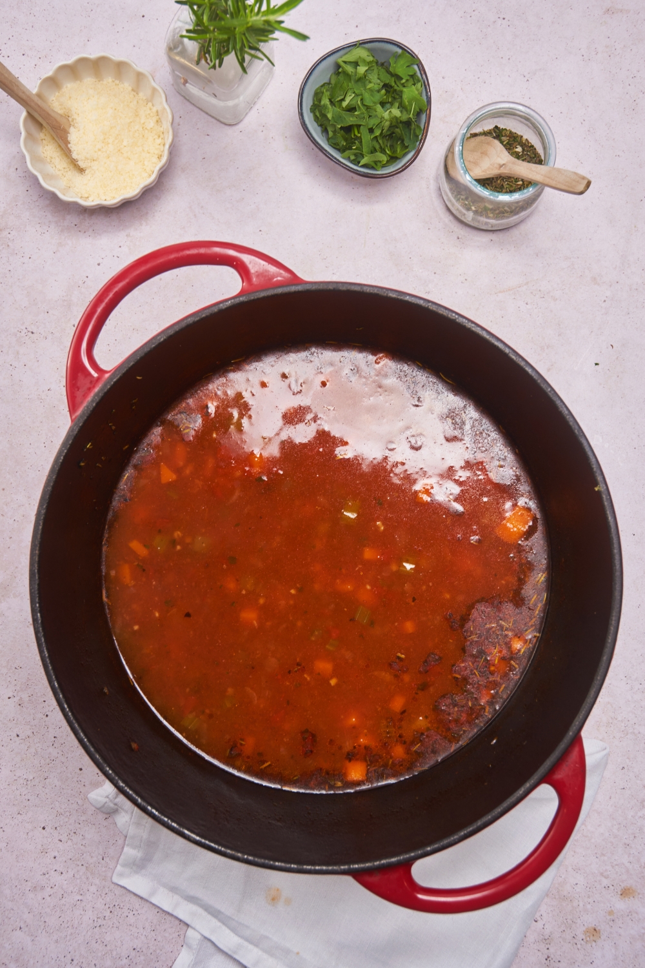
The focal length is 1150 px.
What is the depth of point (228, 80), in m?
0.65
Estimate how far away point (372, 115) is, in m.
0.65
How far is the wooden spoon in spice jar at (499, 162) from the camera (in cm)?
63.6
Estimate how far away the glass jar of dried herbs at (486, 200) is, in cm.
65.4
